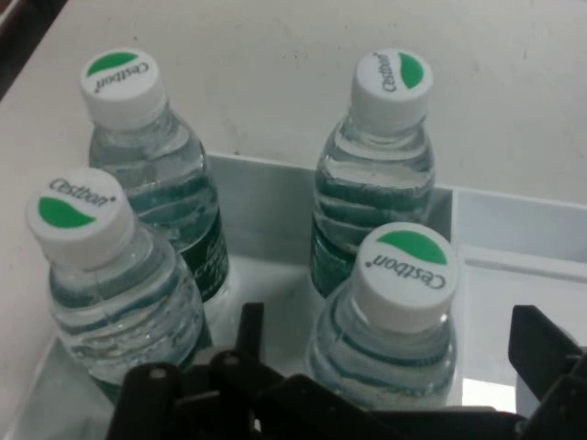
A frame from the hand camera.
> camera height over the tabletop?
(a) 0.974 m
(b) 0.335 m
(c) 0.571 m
b
